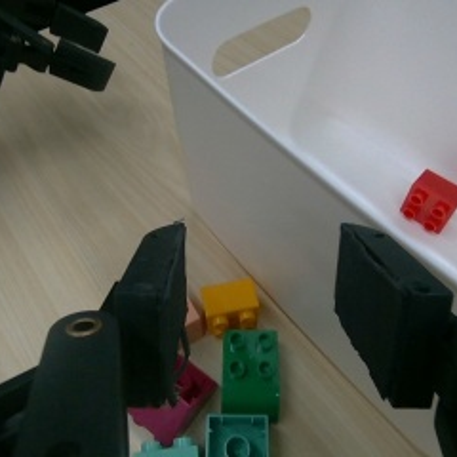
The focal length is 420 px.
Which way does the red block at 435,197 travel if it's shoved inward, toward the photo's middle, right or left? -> left
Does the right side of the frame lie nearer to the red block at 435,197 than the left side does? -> yes
